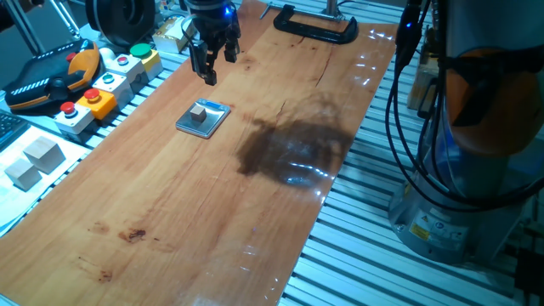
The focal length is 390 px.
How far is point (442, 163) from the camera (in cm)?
67.8
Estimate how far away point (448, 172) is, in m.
0.67
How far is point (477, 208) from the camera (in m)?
0.66
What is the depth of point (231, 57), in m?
0.86
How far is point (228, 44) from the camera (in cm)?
84.0
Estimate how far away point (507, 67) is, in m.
0.46
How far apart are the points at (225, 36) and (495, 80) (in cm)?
49.7
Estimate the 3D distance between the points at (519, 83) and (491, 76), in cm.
3.1
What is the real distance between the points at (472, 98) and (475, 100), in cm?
0.5
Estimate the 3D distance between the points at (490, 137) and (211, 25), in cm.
49.8
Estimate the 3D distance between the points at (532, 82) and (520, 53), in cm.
3.9
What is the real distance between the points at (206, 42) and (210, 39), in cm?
0.9
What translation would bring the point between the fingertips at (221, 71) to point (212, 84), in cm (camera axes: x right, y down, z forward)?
-1.5, 3.3, -3.1
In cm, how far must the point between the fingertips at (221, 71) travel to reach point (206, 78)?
5.8
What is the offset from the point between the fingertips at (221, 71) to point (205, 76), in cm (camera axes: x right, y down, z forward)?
-2.6, 1.9, -5.1
